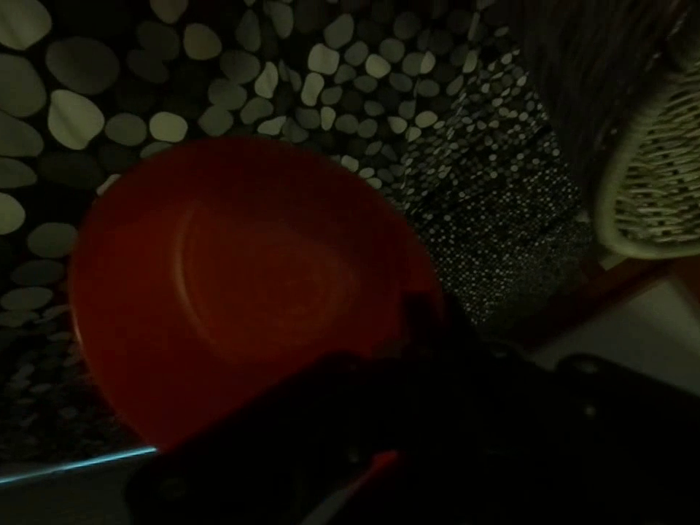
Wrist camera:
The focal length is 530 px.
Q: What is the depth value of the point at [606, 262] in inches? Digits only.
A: 44.2
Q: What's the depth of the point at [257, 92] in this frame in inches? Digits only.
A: 16.5
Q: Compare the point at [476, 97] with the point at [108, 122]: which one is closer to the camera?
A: point at [108, 122]
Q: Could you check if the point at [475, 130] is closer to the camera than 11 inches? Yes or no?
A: no
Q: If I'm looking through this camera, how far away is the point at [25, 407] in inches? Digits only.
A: 29.3
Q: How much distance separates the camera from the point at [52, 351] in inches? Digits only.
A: 25.0
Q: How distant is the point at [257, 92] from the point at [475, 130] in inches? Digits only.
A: 10.4
